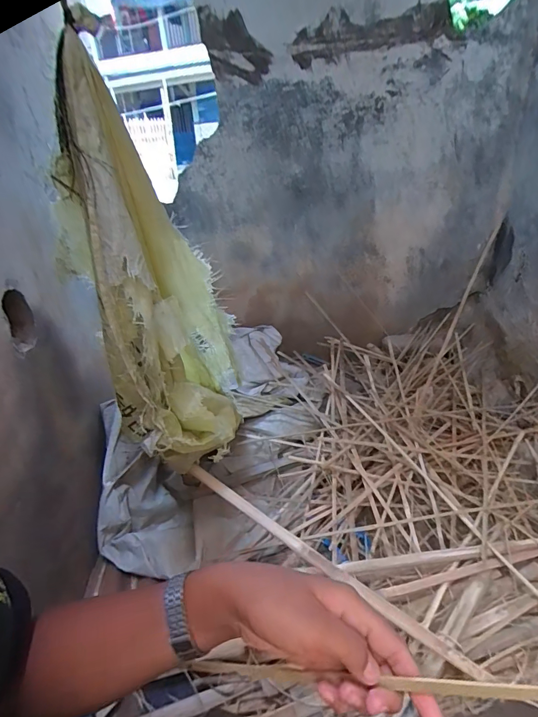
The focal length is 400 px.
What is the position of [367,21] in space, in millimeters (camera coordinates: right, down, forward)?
(251, -860, 1013)

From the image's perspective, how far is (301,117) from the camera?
1167 mm

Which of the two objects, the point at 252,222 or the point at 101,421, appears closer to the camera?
the point at 101,421

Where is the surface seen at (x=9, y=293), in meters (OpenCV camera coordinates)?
(-0.400, -0.100, 0.613)

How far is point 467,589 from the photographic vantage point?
0.70 metres

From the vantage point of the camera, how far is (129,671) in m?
0.32

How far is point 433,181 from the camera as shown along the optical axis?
1.25 meters

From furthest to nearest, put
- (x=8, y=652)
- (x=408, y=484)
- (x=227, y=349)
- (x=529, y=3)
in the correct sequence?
(x=529, y=3) > (x=408, y=484) > (x=227, y=349) > (x=8, y=652)

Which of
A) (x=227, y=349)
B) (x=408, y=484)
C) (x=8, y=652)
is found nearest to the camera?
(x=8, y=652)

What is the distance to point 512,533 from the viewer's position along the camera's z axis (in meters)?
0.80

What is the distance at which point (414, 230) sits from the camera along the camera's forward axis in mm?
1328

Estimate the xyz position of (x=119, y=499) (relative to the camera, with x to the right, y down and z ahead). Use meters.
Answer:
(-0.311, 0.293, 0.825)

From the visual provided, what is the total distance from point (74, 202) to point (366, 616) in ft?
1.96

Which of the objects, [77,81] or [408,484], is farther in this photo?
[408,484]

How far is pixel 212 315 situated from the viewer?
724mm

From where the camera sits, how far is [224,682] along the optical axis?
634mm

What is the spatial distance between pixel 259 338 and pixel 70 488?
2.442 feet

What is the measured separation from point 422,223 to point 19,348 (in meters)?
1.22

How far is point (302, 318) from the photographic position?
4.718 feet

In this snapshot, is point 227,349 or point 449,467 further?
point 449,467

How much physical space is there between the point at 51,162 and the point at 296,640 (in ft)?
1.96

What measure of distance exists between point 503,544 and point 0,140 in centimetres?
111.0

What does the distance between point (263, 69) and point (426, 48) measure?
1.427 feet
